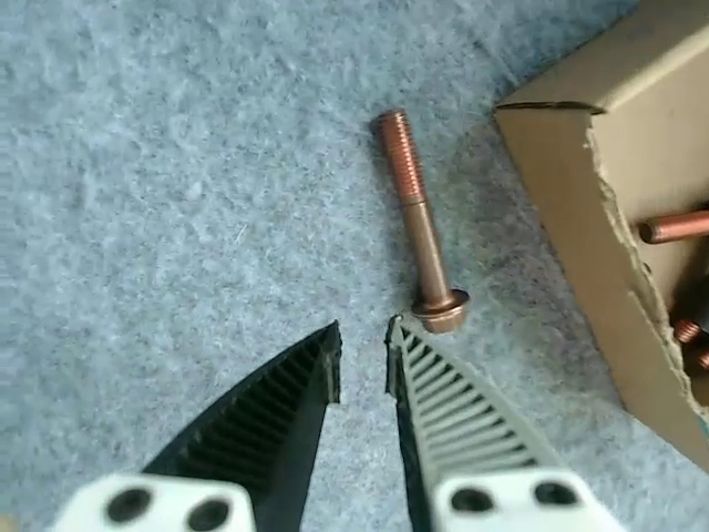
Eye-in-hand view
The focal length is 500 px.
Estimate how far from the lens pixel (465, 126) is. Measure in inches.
6.8 in.
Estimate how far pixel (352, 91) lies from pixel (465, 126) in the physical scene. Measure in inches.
1.6 in.
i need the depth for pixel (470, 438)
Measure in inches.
3.7 in.
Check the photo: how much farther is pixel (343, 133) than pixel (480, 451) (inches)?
2.9 in.
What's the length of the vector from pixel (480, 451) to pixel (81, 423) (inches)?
5.3 in.
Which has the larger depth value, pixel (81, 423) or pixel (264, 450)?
Pixel (81, 423).
